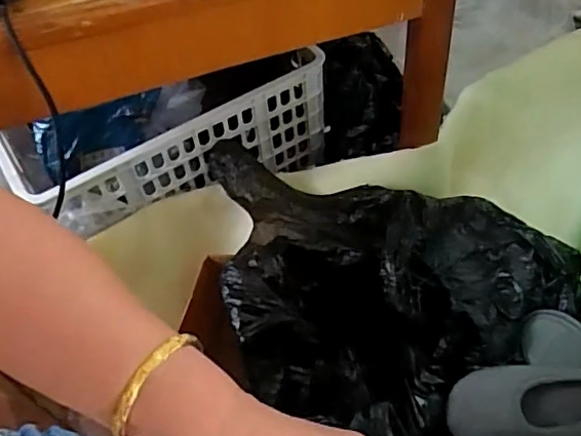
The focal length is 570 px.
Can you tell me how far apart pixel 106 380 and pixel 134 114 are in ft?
1.993

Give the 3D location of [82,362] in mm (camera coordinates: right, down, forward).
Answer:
(-104, 71, 311)

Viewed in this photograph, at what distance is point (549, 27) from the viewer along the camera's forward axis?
1.271m

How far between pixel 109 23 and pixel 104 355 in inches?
12.32

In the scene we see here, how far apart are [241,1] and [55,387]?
0.370m

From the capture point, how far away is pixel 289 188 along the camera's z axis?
85.1 centimetres

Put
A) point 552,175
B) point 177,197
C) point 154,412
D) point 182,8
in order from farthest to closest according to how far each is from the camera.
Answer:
point 552,175 > point 177,197 > point 182,8 > point 154,412

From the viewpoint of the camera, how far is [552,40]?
1172 mm

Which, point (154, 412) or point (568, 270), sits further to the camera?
point (568, 270)

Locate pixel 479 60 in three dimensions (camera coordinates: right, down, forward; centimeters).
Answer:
(44.4, -37.0, 127.7)

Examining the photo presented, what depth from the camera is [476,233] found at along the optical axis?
0.796 meters

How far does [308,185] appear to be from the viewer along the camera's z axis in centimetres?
86.2

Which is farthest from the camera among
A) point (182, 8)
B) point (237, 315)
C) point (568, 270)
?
point (568, 270)

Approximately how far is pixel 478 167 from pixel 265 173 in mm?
454

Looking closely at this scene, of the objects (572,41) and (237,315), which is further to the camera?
(572,41)

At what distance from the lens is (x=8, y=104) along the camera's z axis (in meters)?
0.571

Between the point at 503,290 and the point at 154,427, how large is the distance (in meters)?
0.539

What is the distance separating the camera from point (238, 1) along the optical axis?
0.533 m

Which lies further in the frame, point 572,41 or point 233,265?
point 572,41

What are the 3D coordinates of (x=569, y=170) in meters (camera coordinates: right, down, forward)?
(0.551, -0.093, 1.088)

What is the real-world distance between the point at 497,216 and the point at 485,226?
0.024 meters

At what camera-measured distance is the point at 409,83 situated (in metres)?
0.758

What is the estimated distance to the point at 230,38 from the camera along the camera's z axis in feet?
1.889
